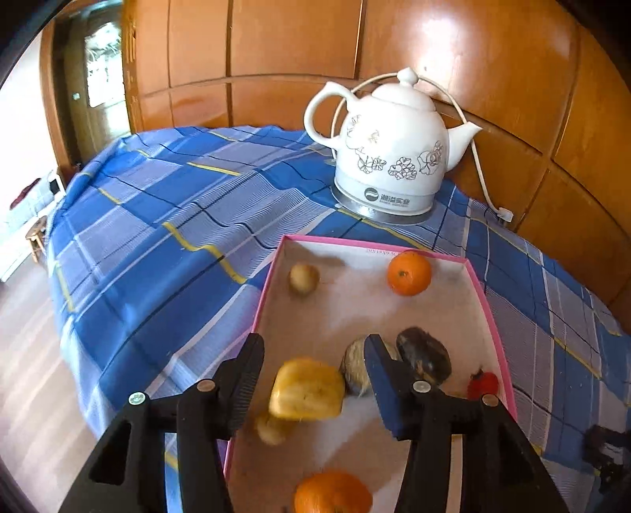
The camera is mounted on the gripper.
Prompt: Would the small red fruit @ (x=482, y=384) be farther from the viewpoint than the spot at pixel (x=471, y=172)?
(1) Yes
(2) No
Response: 2

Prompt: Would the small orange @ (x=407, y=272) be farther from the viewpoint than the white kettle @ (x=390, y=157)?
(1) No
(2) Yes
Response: 1

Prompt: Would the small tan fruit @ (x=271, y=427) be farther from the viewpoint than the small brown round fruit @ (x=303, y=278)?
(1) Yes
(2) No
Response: 2

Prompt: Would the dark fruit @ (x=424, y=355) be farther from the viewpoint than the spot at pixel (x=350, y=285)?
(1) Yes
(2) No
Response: 2

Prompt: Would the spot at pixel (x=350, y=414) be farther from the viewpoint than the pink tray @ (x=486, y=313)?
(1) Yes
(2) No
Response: 2

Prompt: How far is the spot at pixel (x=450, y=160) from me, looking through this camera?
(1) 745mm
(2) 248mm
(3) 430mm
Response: 2

